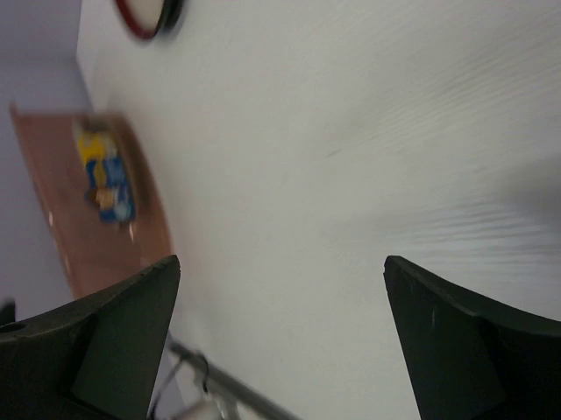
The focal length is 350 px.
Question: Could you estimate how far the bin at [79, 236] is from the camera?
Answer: Roughly 19.3 in.

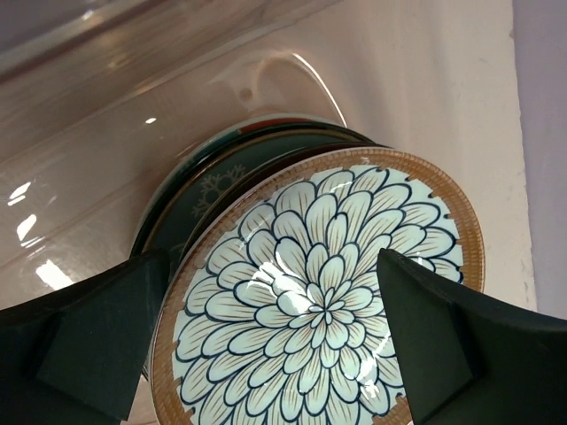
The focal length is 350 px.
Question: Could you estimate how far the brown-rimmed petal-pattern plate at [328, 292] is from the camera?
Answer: Roughly 8.1 in.

